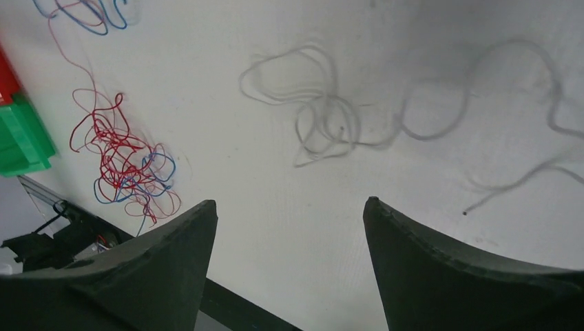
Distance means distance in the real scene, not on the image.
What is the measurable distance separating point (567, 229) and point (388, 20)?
177 mm

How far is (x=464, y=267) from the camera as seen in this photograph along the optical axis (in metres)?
0.07

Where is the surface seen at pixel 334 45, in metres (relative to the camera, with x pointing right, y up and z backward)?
(0.031, 0.082, -0.204)

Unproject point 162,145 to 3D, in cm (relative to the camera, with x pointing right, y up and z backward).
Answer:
(-15.7, 2.5, -36.7)

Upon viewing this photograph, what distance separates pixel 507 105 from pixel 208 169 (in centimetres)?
28.5

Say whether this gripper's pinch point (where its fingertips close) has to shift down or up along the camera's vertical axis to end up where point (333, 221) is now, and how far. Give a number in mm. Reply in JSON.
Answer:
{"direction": "down", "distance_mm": 37}

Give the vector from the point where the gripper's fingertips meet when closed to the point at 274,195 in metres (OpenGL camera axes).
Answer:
(-0.014, -0.014, -0.161)

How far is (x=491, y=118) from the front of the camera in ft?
0.58

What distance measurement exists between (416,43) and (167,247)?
176 mm

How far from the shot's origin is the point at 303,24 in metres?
0.21

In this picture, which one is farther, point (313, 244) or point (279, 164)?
point (313, 244)

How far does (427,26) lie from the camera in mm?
172

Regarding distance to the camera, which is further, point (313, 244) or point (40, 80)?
point (40, 80)

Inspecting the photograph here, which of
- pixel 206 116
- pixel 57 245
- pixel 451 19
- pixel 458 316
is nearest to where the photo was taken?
pixel 458 316

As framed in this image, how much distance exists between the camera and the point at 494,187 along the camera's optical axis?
197 mm

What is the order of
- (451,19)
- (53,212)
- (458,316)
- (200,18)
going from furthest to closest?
(53,212), (200,18), (451,19), (458,316)

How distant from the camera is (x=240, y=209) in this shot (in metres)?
0.35

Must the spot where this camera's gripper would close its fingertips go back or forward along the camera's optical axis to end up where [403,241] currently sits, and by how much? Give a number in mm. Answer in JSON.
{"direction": "back", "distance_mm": 54}

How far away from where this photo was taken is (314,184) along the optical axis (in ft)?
0.90

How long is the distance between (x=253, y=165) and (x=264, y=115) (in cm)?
6.0

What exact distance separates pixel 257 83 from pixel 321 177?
0.10 metres

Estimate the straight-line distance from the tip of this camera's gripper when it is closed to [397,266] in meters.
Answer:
0.06

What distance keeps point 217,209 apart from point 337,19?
0.27 meters

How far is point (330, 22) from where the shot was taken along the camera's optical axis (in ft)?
0.65

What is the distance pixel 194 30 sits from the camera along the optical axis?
0.26 metres

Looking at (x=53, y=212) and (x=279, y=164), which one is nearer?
(x=279, y=164)

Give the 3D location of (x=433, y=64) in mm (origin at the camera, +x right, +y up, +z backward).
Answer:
(89, 62, -180)
